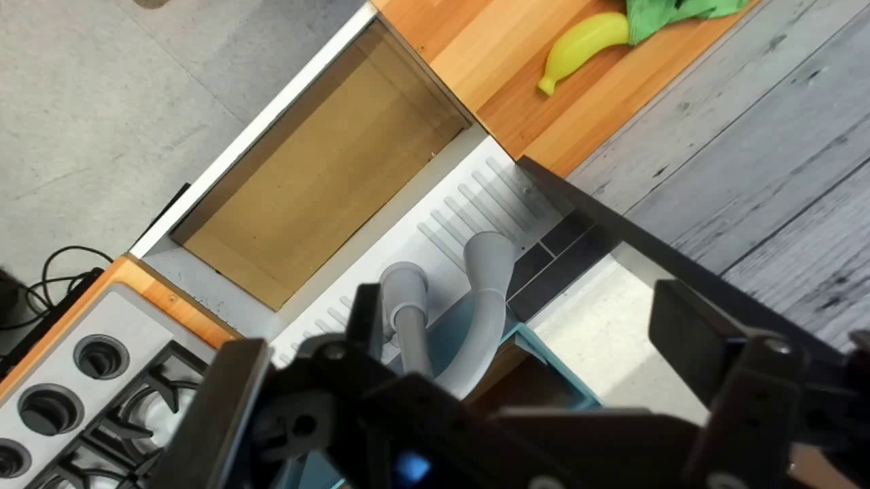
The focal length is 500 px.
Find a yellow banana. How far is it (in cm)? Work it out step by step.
Location: (581, 47)
Edge pixels: (567, 30), (587, 61)
Apparent size = sqrt((587 - 567)^2 + (61 - 30)^2) = 37 px
True size: about 3.1 cm
Depth = focal length * true size / apparent size = 500 * 3.1 / 37 = 41.9 cm
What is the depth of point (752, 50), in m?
0.409
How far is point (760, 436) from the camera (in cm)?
8.1
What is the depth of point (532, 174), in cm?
43.8
